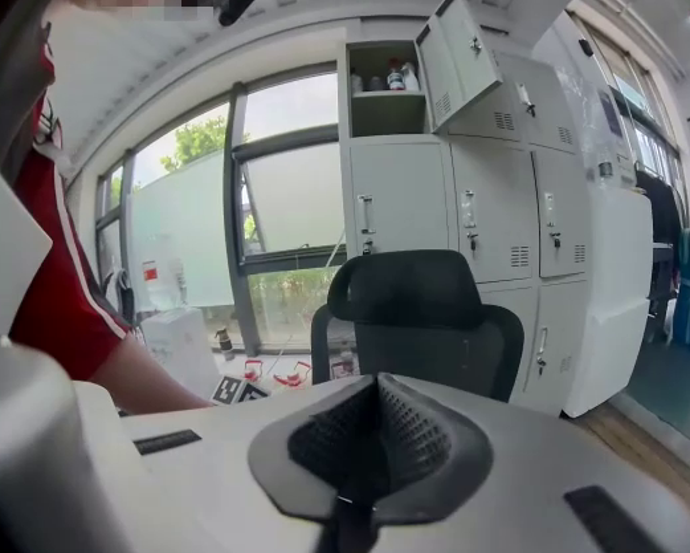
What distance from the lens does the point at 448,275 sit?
1.249ft

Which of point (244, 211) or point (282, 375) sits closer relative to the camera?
point (282, 375)

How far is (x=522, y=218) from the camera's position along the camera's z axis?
46.5cm

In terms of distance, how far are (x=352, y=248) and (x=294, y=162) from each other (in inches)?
45.56

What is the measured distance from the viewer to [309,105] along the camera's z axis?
4.140ft

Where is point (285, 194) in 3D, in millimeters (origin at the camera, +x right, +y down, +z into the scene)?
(-444, -595, 1403)

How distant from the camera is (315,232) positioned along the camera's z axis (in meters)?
1.414

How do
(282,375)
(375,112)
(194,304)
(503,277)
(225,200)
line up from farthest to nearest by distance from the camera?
(194,304) → (225,200) → (282,375) → (375,112) → (503,277)

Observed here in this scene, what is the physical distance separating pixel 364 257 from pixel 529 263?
1.738ft

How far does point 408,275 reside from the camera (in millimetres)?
435

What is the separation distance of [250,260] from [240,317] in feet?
1.431

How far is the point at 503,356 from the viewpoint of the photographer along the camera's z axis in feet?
1.082

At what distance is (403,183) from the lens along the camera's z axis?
518 millimetres

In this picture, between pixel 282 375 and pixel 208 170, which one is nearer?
pixel 282 375

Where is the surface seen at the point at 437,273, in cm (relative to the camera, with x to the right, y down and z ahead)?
(19.6, -0.6, 39.7)

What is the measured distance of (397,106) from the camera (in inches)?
22.97

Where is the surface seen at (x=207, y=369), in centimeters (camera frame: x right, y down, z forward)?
(-93.8, 61.0, 117.4)

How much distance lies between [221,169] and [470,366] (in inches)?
75.67

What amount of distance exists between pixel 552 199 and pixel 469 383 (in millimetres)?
654

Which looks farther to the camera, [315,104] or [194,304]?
[194,304]

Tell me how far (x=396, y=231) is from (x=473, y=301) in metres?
0.285

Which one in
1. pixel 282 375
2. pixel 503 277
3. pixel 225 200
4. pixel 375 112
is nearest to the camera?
pixel 503 277

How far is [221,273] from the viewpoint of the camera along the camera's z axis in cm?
148.2
